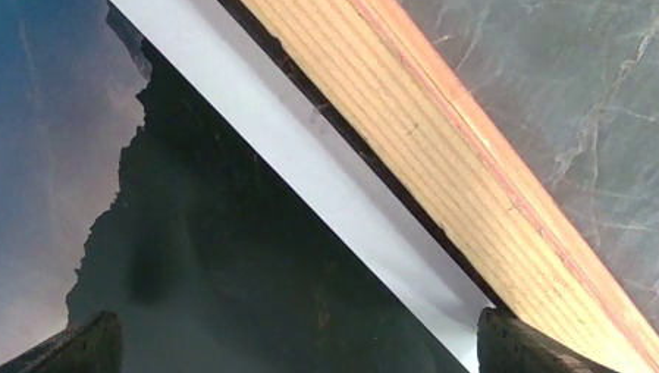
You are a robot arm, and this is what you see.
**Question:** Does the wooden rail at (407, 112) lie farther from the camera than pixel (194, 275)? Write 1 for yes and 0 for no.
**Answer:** 0

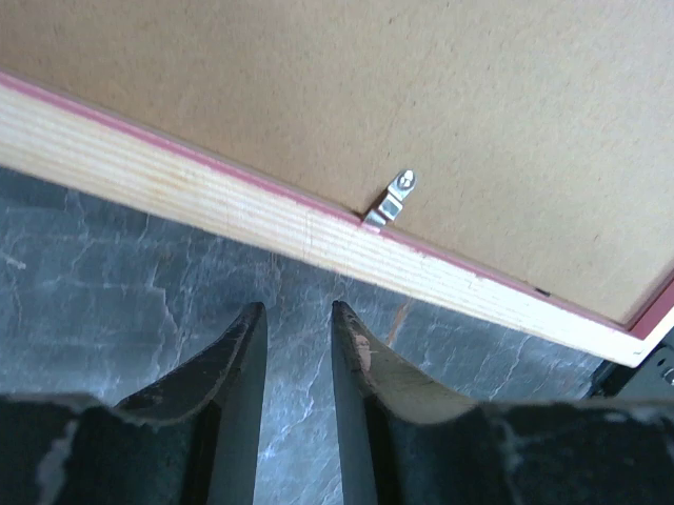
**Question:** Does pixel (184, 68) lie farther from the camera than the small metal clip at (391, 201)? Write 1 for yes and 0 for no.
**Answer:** 0

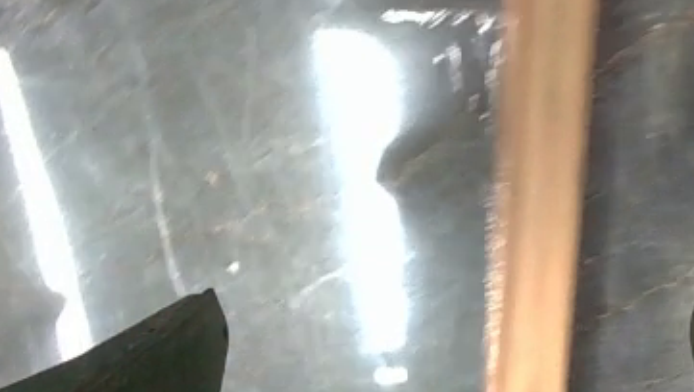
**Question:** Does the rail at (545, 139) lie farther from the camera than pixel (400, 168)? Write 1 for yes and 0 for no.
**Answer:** 0

